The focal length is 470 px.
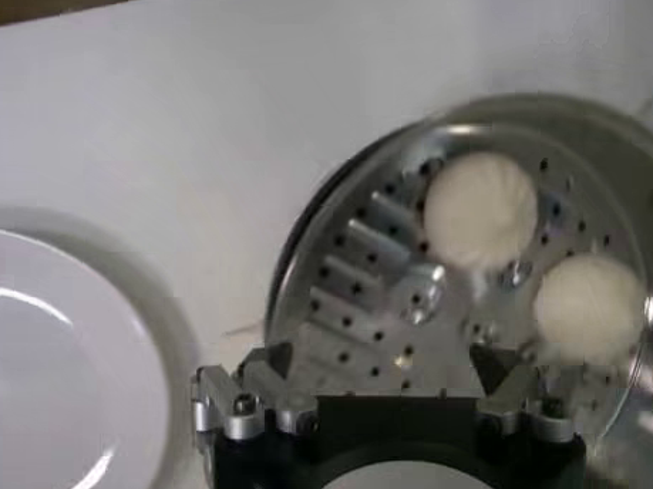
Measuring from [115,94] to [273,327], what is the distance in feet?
0.875

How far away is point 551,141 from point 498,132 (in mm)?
36

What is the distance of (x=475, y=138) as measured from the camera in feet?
0.998

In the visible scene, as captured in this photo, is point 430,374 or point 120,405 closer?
point 430,374

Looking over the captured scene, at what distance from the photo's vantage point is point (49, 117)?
411 mm

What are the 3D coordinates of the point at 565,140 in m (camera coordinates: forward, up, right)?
(0.291, 0.068, 0.156)

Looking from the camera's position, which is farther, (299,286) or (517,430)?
(299,286)

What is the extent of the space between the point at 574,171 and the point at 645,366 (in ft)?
0.524

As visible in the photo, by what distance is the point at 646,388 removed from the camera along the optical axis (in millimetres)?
329

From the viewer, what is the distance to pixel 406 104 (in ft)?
1.477

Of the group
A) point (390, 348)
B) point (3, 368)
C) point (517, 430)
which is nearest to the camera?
point (517, 430)

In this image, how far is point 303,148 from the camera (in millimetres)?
442

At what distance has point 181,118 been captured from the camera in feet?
1.396

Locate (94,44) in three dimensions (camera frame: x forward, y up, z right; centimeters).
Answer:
(41.0, 17.1, -19.7)

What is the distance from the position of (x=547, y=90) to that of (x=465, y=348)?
0.304 m

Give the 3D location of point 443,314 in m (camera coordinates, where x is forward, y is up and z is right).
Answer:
(0.320, -0.049, 0.082)

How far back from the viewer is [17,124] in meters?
0.409

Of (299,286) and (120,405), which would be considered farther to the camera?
(120,405)

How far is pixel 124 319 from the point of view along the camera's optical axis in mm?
414

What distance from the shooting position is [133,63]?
0.416 meters

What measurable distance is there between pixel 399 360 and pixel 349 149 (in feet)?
0.709

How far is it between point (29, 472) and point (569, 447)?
1.562 ft

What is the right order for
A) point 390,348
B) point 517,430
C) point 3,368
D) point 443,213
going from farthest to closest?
point 3,368 → point 390,348 → point 443,213 → point 517,430
